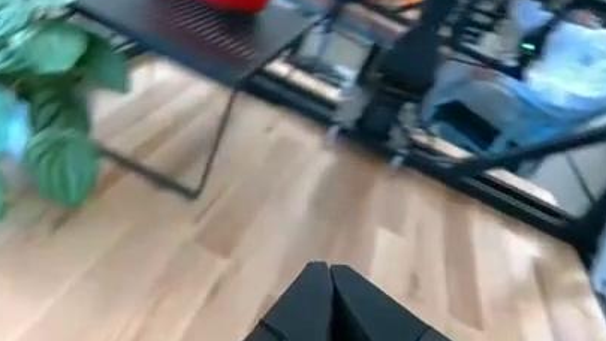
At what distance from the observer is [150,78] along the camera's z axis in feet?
2.21

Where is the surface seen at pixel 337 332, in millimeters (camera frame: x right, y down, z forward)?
(6, 29, 85)

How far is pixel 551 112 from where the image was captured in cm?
185.7

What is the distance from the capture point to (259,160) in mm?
604

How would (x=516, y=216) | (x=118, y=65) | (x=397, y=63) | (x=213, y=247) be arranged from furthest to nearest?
(x=516, y=216) > (x=397, y=63) > (x=213, y=247) > (x=118, y=65)

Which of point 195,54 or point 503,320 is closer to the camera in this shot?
point 195,54

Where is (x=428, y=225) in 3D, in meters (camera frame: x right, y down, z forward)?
(0.163, 0.072, 0.637)

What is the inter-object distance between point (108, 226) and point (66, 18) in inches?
6.92

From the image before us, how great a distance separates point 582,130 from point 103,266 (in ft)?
2.12

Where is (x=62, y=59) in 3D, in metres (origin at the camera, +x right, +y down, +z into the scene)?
(-0.186, -0.086, 0.371)

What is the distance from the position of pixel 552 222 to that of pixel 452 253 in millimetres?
258

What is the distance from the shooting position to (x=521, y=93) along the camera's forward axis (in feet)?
6.14

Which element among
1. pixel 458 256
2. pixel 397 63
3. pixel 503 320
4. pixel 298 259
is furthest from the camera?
pixel 397 63

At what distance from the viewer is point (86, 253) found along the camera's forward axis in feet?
1.24

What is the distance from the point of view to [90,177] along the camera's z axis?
1.209ft

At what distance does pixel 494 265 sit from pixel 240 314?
0.37 metres

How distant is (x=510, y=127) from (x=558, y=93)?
0.23m

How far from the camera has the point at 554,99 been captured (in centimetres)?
182.2

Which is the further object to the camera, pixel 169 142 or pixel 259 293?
pixel 169 142

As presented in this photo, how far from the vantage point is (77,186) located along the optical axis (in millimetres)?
360

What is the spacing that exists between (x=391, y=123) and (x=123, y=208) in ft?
1.46

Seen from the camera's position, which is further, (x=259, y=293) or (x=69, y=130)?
(x=259, y=293)

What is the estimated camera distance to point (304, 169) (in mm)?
631
